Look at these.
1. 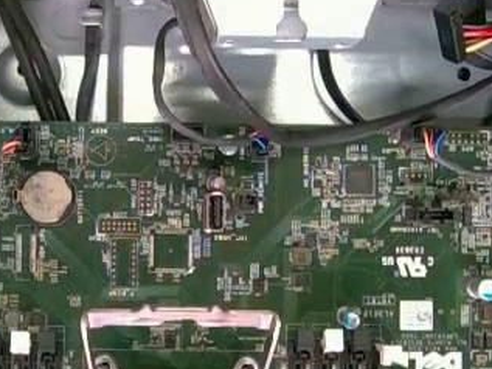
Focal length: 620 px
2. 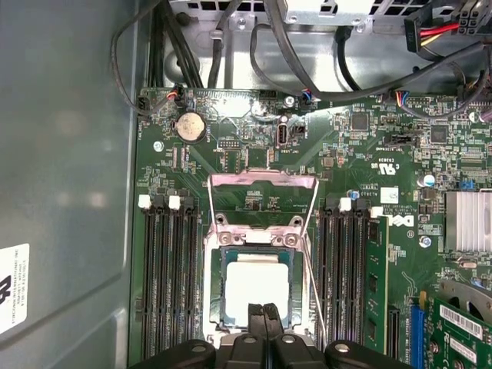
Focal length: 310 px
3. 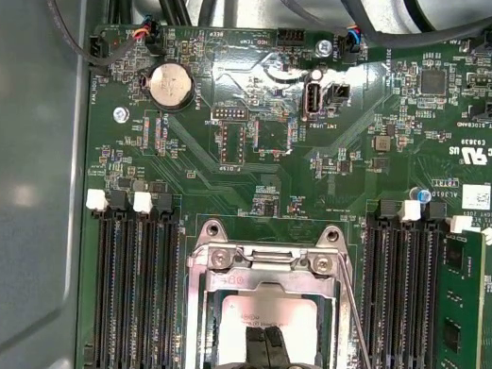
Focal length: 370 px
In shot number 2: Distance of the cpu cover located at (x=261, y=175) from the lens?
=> About 22.0 centimeters
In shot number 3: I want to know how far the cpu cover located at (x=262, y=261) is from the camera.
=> About 16.9 centimeters
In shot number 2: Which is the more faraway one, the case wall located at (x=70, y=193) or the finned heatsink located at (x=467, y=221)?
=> The finned heatsink
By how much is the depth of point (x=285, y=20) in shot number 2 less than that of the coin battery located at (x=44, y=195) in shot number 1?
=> 7.7 centimeters
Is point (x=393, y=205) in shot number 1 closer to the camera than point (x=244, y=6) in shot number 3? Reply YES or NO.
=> NO
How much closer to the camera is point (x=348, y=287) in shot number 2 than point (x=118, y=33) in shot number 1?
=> 4.3 centimeters
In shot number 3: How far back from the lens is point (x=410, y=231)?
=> About 16.8 centimeters
